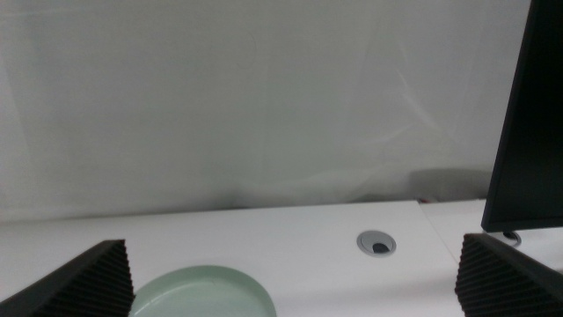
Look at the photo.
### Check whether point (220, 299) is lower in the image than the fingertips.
Yes.

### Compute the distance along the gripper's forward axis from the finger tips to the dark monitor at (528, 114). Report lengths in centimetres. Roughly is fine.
31 cm.

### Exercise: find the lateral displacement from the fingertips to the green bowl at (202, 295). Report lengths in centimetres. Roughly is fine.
Left: 11 cm.

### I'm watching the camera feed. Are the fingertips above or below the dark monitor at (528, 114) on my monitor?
Below.

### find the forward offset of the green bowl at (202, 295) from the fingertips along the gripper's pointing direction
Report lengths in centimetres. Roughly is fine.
30 cm.

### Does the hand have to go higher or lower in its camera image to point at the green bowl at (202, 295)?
Down.

